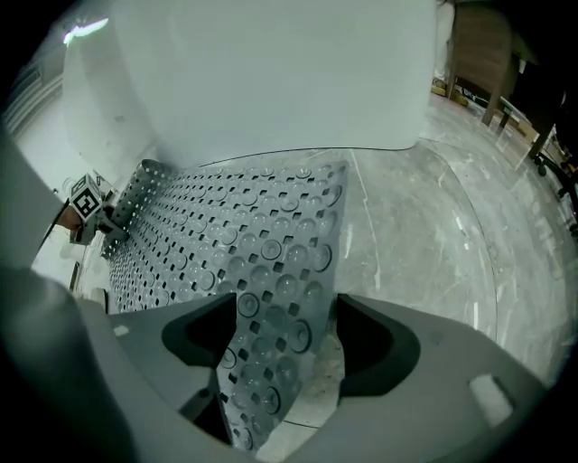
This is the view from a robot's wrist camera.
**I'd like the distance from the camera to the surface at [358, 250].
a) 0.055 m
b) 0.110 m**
b)

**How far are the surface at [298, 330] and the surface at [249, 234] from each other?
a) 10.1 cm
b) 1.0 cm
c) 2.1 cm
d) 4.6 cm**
a)

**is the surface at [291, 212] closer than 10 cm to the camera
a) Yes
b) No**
b)

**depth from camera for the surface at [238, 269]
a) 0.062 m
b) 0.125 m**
b)

